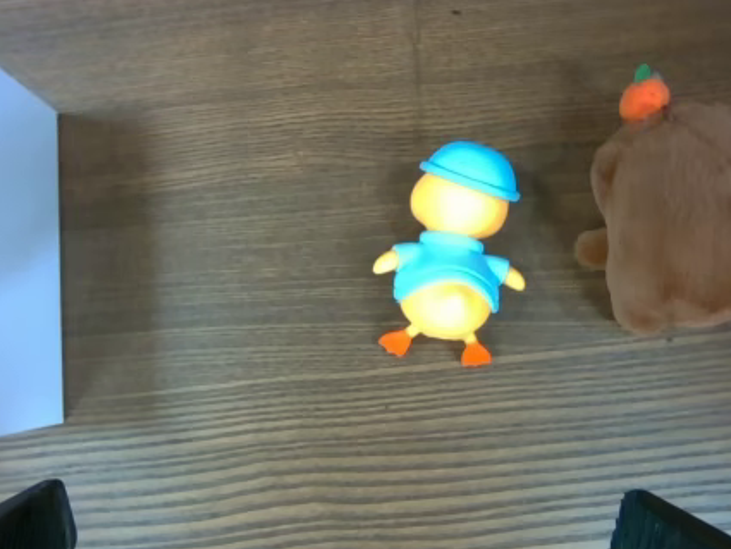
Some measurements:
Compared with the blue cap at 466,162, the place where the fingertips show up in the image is lower.
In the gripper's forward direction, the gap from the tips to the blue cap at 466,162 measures 21.2 cm.
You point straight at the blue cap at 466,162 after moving 5.6 cm to the right and 2.0 cm up.
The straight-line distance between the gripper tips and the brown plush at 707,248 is 22.3 cm.
